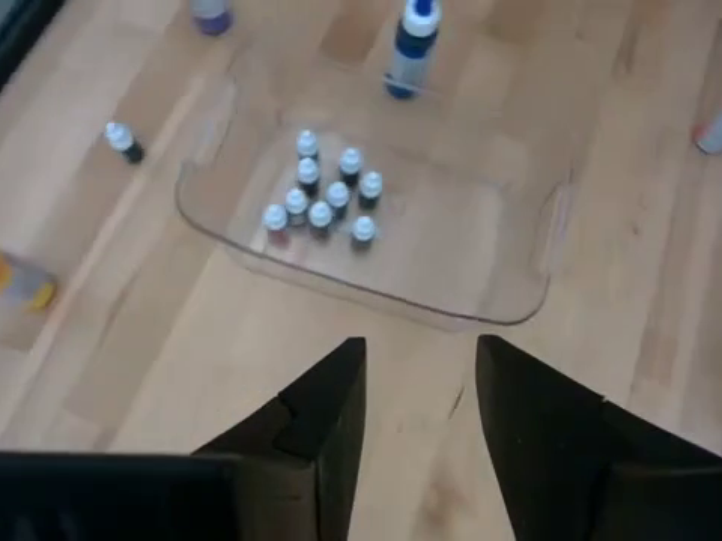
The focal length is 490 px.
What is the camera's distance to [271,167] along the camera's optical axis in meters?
0.437

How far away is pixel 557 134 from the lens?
0.473m

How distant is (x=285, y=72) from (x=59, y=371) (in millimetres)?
325

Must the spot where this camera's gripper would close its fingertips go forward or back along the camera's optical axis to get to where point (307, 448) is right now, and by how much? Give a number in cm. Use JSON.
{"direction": "back", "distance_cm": 5.1}

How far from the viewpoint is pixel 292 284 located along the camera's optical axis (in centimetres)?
40.8

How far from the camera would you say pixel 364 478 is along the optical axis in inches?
14.57

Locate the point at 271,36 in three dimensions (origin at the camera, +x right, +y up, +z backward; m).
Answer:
(-0.087, 0.228, -0.476)

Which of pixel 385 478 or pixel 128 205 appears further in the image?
pixel 128 205

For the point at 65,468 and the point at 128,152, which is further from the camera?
the point at 128,152

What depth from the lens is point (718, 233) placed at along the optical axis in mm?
458

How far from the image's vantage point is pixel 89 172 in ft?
1.379

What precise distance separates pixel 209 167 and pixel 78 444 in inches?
9.62

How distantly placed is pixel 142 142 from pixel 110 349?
18.4cm

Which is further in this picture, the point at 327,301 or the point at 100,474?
the point at 327,301

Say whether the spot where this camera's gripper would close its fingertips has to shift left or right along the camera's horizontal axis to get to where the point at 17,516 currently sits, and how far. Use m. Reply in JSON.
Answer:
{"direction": "left", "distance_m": 0.035}

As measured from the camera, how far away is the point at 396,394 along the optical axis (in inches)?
15.35

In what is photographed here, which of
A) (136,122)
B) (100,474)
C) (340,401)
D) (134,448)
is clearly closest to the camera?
(100,474)

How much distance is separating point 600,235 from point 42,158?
50.1 centimetres

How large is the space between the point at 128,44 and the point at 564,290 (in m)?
0.463

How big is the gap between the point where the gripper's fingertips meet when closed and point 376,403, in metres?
0.290

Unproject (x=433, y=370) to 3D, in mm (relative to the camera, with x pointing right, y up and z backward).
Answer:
(60, -82, -398)

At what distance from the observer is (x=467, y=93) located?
47.7cm

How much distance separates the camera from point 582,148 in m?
0.471

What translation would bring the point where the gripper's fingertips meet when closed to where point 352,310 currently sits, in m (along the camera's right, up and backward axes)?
(-0.017, -0.013, -0.297)

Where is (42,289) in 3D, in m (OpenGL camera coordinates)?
(-0.246, -0.015, -0.375)

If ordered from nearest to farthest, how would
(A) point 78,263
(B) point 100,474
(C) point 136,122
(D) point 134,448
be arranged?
(B) point 100,474
(D) point 134,448
(A) point 78,263
(C) point 136,122

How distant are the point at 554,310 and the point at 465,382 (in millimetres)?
367
